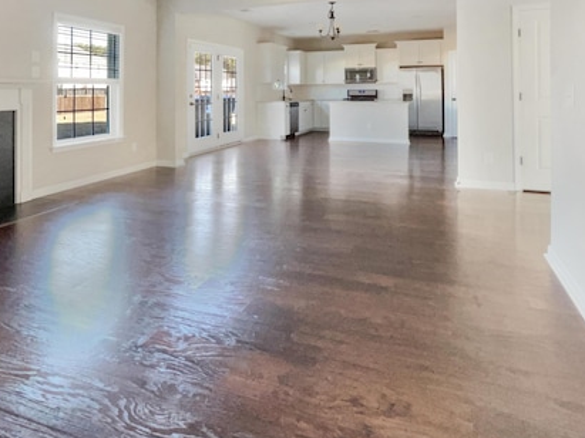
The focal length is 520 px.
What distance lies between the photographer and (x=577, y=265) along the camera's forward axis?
9.26 feet

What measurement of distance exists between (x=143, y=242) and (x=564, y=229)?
283 cm

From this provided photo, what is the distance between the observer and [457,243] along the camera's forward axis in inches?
152

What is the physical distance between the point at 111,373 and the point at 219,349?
455 millimetres

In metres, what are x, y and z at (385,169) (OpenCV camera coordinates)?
(1.34, -0.71, 7.61)

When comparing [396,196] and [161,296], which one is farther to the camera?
[396,196]

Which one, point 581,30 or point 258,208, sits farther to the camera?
point 258,208

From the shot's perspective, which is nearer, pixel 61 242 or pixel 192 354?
pixel 192 354

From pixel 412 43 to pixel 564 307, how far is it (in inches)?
448

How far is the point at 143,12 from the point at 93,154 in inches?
88.0

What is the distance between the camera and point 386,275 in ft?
10.5

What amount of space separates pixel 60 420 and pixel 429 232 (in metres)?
3.16

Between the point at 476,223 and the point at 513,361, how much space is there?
2464 millimetres

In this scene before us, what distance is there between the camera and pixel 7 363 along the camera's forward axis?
6.76ft

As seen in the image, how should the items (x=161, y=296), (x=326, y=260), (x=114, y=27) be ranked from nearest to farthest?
(x=161, y=296) → (x=326, y=260) → (x=114, y=27)

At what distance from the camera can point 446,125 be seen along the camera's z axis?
13.1m

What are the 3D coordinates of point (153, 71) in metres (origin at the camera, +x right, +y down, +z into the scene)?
(-2.06, -2.17, 7.62)

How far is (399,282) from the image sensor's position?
3066 mm

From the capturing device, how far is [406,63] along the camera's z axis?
13092mm

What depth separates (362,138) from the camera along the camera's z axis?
11.9 meters

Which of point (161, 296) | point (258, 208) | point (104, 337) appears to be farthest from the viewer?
point (258, 208)

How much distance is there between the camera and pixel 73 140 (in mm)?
6259

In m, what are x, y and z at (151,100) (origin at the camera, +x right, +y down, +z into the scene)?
(-2.10, -1.77, 7.68)
